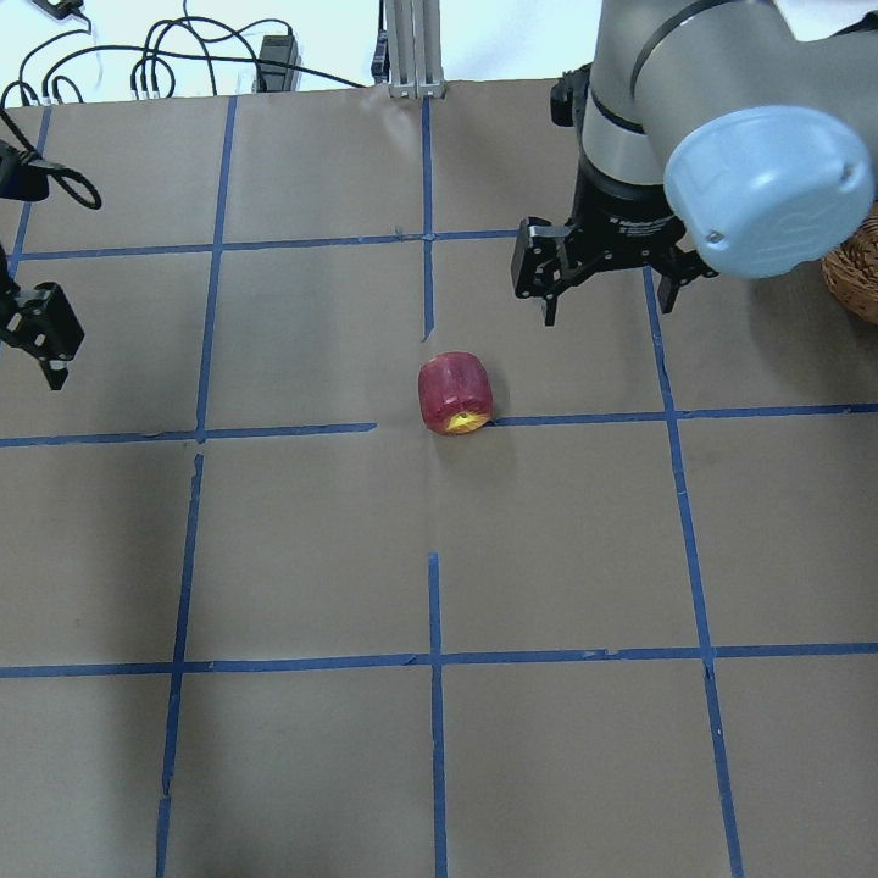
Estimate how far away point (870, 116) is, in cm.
36.1
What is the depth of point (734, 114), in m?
0.36
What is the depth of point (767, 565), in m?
0.80
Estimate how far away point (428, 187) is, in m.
1.01
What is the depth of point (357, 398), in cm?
90.1
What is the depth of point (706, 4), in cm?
38.2
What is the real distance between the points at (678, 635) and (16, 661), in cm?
61.9
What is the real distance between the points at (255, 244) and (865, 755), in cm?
80.2
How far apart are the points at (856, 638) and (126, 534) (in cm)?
70.0
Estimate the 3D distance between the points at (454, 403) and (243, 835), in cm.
43.0
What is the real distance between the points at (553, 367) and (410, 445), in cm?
17.5
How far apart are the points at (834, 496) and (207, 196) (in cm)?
77.2
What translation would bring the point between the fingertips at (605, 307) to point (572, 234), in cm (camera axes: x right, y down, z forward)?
-4.4, -3.6, -9.3
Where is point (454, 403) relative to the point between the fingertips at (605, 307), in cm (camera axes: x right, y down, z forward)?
-11.3, 7.0, 14.6
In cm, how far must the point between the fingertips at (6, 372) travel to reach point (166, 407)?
21.7
